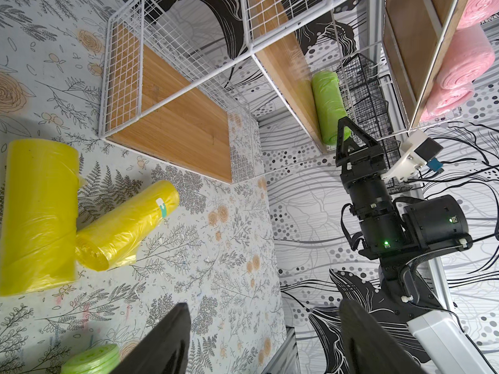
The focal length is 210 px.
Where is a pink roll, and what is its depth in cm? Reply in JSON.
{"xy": [470, 56], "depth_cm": 23.1}
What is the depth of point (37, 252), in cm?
18.4
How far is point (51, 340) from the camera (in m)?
0.212
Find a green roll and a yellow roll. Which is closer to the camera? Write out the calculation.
Green roll: pixel (325, 80), depth: about 41.8 cm
Yellow roll: pixel (36, 266), depth: about 18.1 cm
Compare the depths: 18.1 < 41.8
Closer: yellow roll
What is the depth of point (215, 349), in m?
0.400
